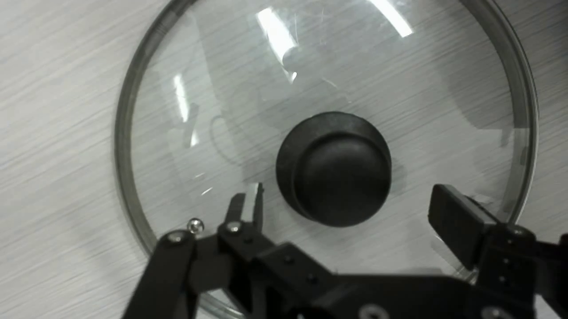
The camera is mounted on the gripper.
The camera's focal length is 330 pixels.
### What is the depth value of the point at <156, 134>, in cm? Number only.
21.0

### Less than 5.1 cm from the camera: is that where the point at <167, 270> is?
No.

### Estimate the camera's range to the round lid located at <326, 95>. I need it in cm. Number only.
20.6

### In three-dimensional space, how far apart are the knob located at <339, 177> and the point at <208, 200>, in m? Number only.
0.098

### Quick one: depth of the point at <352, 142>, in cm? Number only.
15.9

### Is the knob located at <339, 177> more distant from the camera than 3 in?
Yes.

